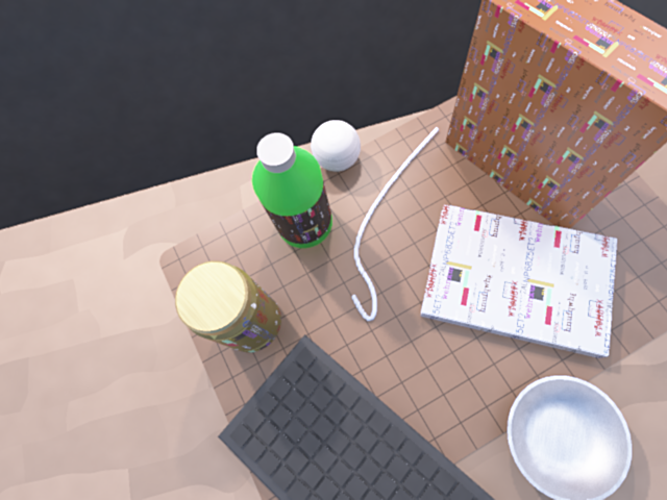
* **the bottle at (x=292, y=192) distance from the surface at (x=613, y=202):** 36.1 cm
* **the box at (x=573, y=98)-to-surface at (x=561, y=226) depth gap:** 13.5 cm
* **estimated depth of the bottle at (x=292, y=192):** 39.4 cm
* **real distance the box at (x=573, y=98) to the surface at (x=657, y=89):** 5.6 cm
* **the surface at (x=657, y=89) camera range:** 30.1 cm
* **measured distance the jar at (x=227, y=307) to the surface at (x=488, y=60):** 30.5 cm
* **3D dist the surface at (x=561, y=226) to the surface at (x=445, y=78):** 63.5 cm
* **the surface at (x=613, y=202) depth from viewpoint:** 49.1 cm
